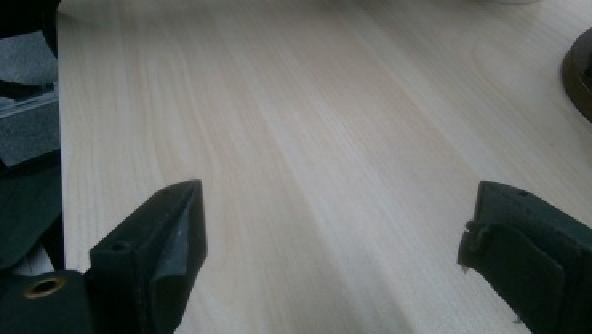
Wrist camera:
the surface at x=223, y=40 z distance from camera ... 9.4 in
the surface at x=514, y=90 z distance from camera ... 7.7 in
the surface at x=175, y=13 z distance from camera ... 10.2 in
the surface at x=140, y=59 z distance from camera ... 9.1 in
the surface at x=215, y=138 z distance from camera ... 7.5 in
